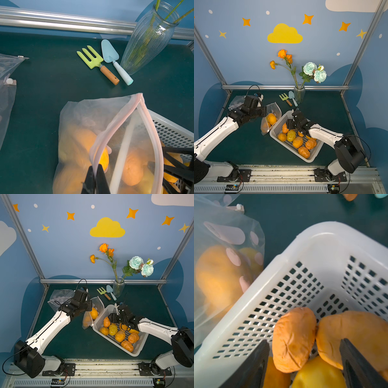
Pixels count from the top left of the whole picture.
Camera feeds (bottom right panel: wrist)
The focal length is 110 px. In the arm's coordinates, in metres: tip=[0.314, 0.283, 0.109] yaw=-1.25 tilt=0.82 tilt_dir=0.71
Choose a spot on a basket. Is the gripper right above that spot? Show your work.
Basket: at (323, 242)
Going straight down, the gripper lands at: (316, 339)
Error right in the image ≈ 0.022 m
Error up in the image ≈ 0.095 m
Image right, in the arm's axes = (cos(yaw), sin(yaw)) = (cos(-1.25), sin(-1.25)) = (0.315, -0.949)
Image up, in the arm's axes = (-sin(yaw), cos(yaw)) = (0.949, 0.315)
Move = error right × image right + error up × image up = 0.022 × (0.315, -0.949) + 0.095 × (0.949, 0.315) = (0.097, 0.009) m
Goal = tip + move = (0.314, 0.283) + (0.097, 0.009) = (0.411, 0.292) m
Length of the move = √(0.097² + 0.009²) = 0.097 m
Lined up (within 0.02 m)? 0.097 ≥ 0.02, so no
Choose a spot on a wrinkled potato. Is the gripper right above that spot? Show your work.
Wrinkled potato: at (293, 340)
Going straight down, the gripper lands at: (316, 339)
Error right in the image ≈ -0.022 m
Error up in the image ≈ 0.001 m
Image right, in the arm's axes = (cos(yaw), sin(yaw)) = (cos(-1.25), sin(-1.25)) = (0.315, -0.949)
Image up, in the arm's axes = (-sin(yaw), cos(yaw)) = (0.949, 0.315)
Move = error right × image right + error up × image up = -0.022 × (0.315, -0.949) + 0.001 × (0.949, 0.315) = (-0.006, 0.021) m
Goal = tip + move = (0.314, 0.283) + (-0.006, 0.021) = (0.308, 0.304) m
Length of the move = √((-0.006)² + 0.021²) = 0.022 m
Lined up (within 0.02 m)? 0.022 ≥ 0.02, so no
